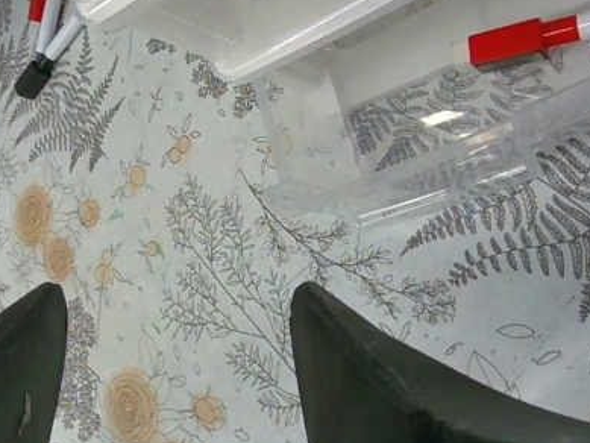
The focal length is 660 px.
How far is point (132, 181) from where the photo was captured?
0.36m

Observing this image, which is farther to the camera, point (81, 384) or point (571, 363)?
point (81, 384)

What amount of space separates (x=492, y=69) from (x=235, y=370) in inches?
6.79

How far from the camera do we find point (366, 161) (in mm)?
289

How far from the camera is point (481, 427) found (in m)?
0.07

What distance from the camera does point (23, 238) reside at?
0.41 meters

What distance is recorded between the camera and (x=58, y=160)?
15.79 inches

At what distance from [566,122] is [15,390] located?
214 millimetres

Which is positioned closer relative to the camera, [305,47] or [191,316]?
[305,47]

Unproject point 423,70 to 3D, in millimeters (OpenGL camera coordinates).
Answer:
(50, 61, -276)

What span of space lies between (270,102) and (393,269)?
0.10 metres

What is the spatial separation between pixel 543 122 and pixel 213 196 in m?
0.15

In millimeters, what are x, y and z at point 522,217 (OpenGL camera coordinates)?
(81, 1, -255)

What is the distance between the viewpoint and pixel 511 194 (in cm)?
25.7

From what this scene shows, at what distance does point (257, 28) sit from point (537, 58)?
0.346 feet

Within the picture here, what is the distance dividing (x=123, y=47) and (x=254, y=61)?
172 millimetres

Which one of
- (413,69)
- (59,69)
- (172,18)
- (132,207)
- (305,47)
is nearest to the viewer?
(172,18)

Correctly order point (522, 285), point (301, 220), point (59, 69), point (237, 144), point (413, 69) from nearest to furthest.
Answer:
point (522, 285)
point (413, 69)
point (301, 220)
point (237, 144)
point (59, 69)

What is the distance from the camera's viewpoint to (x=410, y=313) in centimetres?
27.3

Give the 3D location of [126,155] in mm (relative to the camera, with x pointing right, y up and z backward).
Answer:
(-97, 38, -368)

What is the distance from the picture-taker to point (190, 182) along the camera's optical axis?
0.34 meters

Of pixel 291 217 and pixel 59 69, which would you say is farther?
pixel 59 69

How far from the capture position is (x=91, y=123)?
38.6 cm
